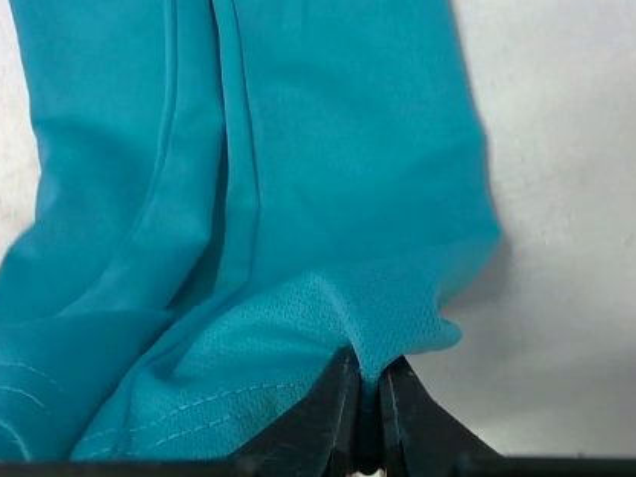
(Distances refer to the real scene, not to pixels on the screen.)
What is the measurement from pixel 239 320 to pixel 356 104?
129 mm

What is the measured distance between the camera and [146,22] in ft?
0.973

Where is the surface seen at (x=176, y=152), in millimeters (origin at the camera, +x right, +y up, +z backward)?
(-62, 38, -277)

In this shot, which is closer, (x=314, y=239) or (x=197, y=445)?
(x=197, y=445)

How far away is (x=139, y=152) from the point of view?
0.290 metres

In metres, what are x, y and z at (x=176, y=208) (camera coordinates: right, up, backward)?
(-0.062, 0.013, -0.272)

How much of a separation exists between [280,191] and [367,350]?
146mm

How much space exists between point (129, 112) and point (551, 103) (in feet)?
0.624

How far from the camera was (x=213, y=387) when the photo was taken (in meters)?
0.159

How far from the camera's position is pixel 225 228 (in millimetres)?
272

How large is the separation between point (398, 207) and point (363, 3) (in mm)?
89

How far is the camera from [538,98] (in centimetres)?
23.3

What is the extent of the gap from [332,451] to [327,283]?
67mm

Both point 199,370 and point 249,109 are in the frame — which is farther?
point 249,109

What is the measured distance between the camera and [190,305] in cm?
26.9

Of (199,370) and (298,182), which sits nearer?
(199,370)

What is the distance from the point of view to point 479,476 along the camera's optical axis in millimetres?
31

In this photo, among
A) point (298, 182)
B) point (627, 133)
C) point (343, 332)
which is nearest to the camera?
point (343, 332)

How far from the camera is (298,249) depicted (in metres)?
0.259

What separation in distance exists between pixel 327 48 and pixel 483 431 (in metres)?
0.172

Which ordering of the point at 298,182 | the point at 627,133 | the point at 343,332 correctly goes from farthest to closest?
the point at 298,182 → the point at 627,133 → the point at 343,332

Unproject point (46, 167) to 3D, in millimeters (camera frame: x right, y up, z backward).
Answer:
(-130, 34, -304)

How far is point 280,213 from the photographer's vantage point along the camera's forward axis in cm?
26.5
